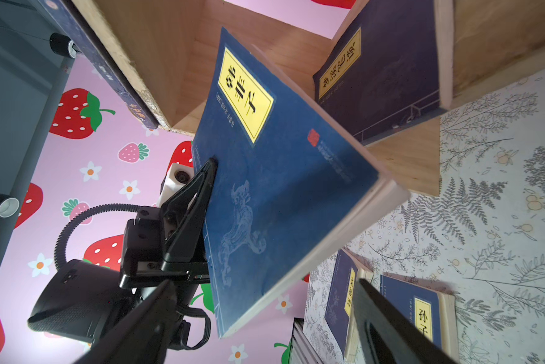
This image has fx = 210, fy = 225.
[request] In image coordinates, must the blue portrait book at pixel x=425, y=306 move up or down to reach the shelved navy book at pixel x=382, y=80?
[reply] up
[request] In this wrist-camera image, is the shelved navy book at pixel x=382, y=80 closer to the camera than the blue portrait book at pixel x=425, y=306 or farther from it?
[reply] closer
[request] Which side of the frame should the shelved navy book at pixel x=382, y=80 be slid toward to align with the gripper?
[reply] left
